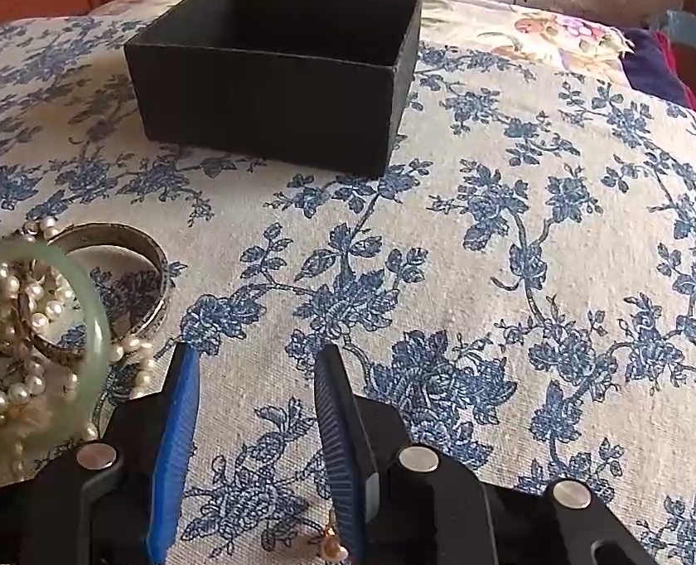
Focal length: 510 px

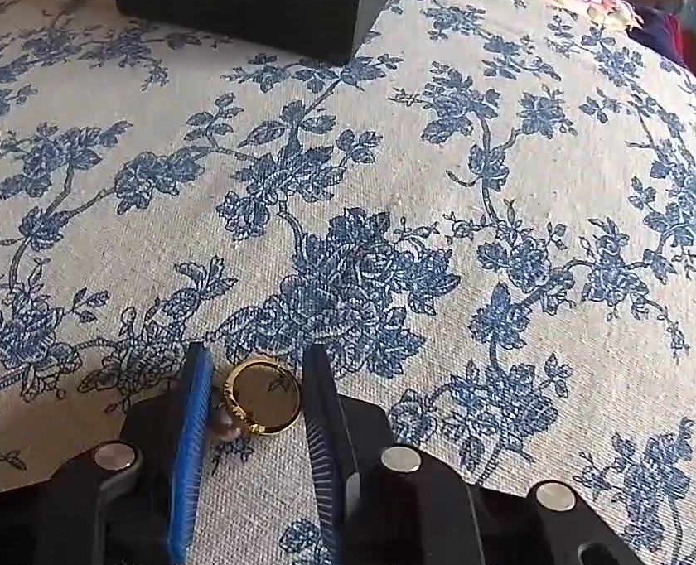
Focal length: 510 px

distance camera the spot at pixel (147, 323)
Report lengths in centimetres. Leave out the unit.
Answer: 13.2
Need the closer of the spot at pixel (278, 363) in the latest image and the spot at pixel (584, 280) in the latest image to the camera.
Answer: spot at pixel (278, 363) in the latest image
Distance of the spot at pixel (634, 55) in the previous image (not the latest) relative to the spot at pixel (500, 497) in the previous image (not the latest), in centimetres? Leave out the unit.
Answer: 133.0
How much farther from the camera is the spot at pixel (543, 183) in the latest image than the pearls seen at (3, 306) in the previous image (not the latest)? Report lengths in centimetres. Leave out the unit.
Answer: 3.5
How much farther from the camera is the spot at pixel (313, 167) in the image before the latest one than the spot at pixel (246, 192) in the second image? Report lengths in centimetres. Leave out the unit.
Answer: 7.2
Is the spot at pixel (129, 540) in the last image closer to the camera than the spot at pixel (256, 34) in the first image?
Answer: Yes
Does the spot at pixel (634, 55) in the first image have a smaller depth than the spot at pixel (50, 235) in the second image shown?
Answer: No
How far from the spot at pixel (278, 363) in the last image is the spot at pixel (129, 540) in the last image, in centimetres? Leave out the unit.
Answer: 7.2
